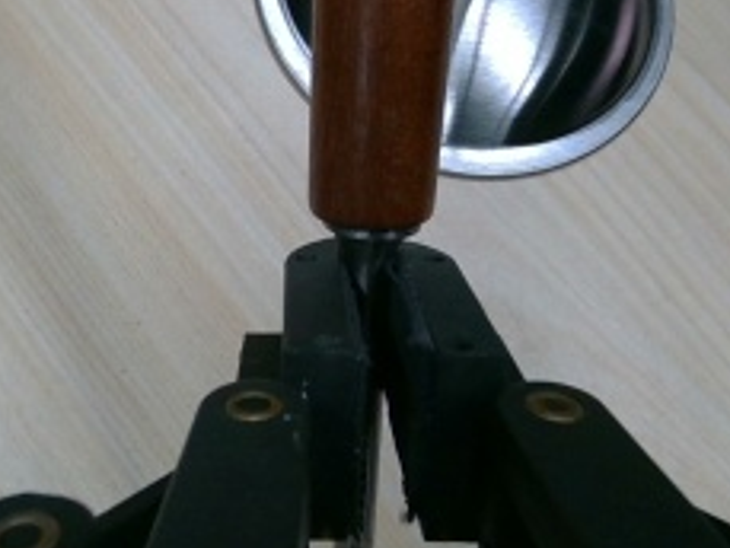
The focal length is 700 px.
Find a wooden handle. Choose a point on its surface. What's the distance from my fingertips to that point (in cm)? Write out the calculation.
Where the fingertips would meet: pixel (359, 294), depth ≈ 11.2 cm
Wooden handle: pixel (380, 30), depth ≈ 8.3 cm
Forward = object depth − fingertip depth = 8.3 − 11.2 = -2.9 cm
Right of the fingertips ≈ 0.0 cm
Down from the fingertips ≈ -3.3 cm
Total distance = √(forward² + right² + down²) = √((-2.9)² + 0.0² + (-3.3)²) = 4.4 cm
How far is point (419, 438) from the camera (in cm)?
7.7
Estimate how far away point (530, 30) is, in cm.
23.7
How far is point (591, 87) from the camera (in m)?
0.234
